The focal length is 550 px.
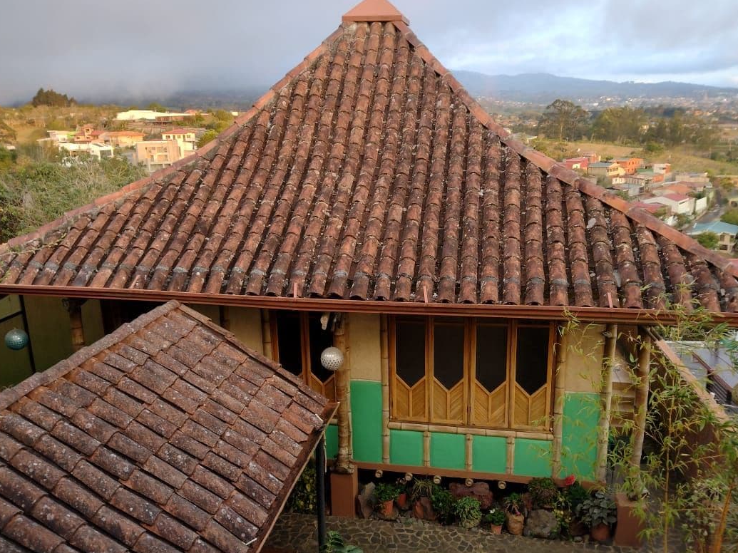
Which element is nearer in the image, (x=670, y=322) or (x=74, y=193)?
(x=670, y=322)

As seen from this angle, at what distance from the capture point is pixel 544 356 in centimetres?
685

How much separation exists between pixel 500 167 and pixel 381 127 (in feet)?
6.14

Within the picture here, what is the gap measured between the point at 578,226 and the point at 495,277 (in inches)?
50.0

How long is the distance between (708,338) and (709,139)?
230 ft

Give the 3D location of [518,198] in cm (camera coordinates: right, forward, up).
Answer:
(184, 676, 96)

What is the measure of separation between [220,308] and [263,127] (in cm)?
279

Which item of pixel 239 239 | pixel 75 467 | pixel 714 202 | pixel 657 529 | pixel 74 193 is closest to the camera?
pixel 75 467

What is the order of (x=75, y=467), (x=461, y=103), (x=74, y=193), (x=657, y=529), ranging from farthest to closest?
(x=74, y=193) → (x=461, y=103) → (x=657, y=529) → (x=75, y=467)

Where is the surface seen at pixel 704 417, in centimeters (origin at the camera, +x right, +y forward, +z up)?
(229, 374, -97)

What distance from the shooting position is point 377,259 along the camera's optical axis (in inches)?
251

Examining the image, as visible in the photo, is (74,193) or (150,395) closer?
(150,395)

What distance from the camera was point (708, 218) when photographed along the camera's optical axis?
3977 cm

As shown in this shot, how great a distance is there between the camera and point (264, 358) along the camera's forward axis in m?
5.63

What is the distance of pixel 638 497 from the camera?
4.34 m

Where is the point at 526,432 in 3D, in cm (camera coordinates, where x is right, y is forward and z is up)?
(202, 699, -200)

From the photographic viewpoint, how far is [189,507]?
11.9 ft

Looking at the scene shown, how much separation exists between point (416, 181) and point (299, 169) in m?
1.64

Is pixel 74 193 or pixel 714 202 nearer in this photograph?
pixel 74 193

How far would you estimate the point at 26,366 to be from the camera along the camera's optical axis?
887cm

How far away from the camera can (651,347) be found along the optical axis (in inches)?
251

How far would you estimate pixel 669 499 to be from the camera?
716 cm

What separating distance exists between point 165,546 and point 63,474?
82cm
